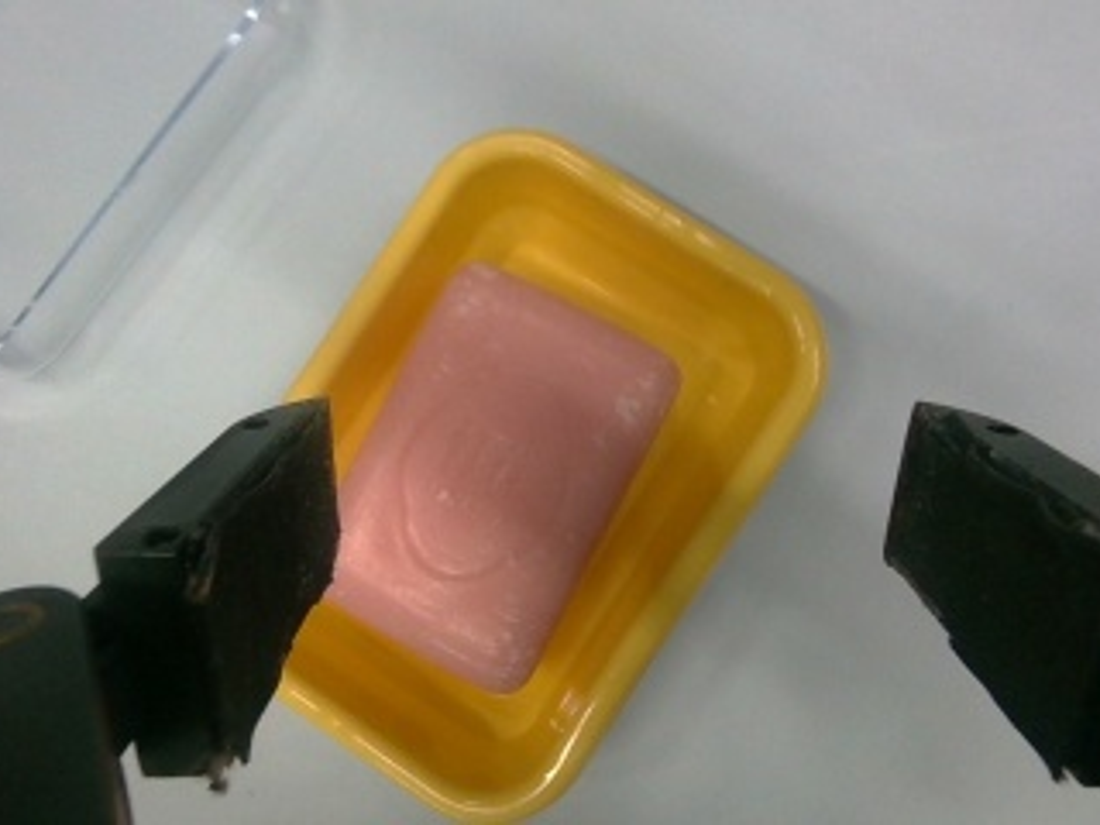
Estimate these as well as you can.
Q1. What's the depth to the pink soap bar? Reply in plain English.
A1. The depth of the pink soap bar is 14.6 cm.

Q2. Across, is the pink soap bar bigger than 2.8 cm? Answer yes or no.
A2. yes

